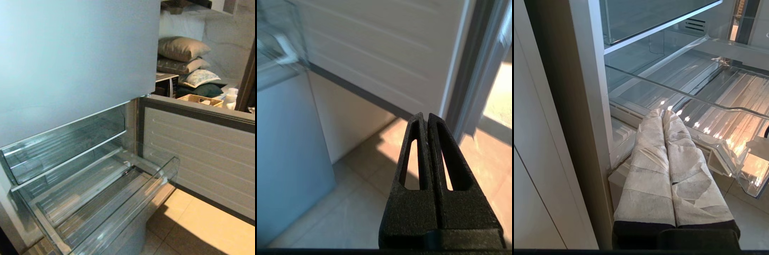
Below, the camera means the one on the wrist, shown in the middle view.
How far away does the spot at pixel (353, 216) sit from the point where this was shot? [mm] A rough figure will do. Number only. 1182
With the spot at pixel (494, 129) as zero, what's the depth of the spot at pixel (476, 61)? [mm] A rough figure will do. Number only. -127
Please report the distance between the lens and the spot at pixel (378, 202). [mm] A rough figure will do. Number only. 1234
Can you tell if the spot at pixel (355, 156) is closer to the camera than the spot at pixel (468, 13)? no
